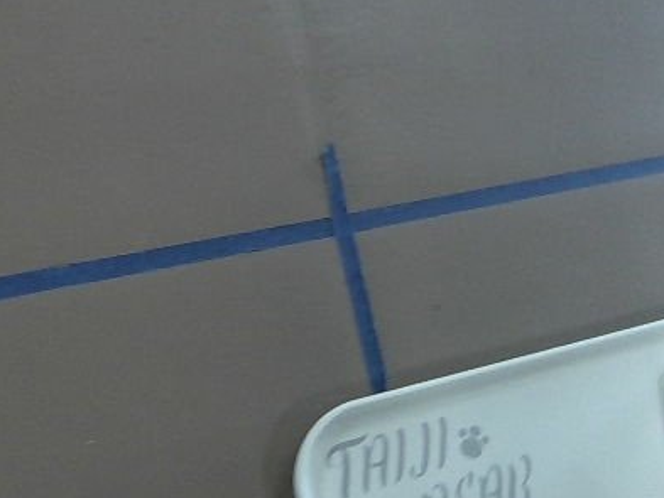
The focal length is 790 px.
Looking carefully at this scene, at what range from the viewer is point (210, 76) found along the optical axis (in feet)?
1.256

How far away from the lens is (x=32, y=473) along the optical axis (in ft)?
1.053

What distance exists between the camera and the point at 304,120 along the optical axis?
0.396m

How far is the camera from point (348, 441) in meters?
0.367

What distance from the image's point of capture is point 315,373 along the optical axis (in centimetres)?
37.0

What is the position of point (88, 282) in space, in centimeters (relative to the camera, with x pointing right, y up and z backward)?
(-10.7, -1.5, -34.4)

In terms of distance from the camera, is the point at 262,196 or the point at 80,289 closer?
the point at 80,289

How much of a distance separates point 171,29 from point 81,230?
0.357ft

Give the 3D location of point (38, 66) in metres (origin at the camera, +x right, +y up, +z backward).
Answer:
(-0.133, 0.083, -0.355)

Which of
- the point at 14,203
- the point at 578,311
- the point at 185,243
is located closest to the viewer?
the point at 14,203

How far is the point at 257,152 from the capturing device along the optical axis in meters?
0.383

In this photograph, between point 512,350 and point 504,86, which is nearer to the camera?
point 512,350

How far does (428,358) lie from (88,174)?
0.606 ft

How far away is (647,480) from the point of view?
42.0 centimetres

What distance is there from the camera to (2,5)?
35.6 centimetres

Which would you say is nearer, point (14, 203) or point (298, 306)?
point (14, 203)

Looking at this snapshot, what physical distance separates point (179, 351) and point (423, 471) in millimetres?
130

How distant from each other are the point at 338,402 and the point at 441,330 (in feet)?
0.218

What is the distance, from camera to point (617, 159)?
0.459 meters

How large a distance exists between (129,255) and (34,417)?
80 mm

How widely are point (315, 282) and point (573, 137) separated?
0.181 m

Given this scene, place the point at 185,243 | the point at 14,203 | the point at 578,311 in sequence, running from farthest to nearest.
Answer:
the point at 578,311, the point at 185,243, the point at 14,203

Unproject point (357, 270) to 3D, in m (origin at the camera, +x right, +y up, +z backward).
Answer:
(0.012, -0.011, -0.389)
